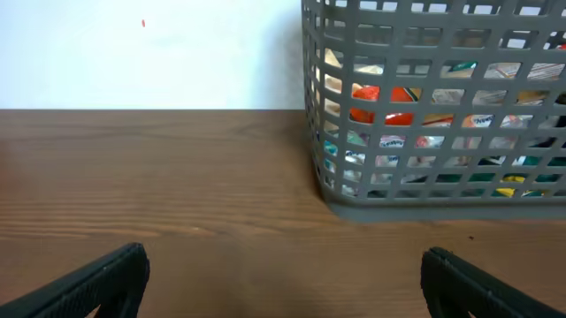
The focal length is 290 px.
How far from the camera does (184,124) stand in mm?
549

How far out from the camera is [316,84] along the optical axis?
0.290 metres

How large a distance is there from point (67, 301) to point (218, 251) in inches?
9.79

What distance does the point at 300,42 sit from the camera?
0.554 meters

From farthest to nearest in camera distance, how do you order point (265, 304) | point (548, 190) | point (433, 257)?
1. point (548, 190)
2. point (265, 304)
3. point (433, 257)

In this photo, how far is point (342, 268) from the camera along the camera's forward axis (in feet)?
0.947

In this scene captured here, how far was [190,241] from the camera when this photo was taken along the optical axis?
31.1 centimetres

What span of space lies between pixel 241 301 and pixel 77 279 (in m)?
0.213

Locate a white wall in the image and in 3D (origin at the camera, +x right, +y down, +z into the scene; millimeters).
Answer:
(151, 53), at (-257, -205, 550)

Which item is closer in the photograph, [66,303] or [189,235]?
[66,303]

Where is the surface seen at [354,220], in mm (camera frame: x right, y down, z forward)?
(83, 73, 346)

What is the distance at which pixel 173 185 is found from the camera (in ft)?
1.288

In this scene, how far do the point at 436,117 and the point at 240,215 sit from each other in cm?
23.7

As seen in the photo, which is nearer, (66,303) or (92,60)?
(66,303)

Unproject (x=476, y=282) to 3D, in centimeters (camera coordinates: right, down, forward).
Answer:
(4.6, 3.0, 6.8)

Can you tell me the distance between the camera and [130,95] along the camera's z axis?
592mm

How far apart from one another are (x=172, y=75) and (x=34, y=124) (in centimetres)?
26.8

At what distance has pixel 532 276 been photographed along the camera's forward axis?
0.939 feet
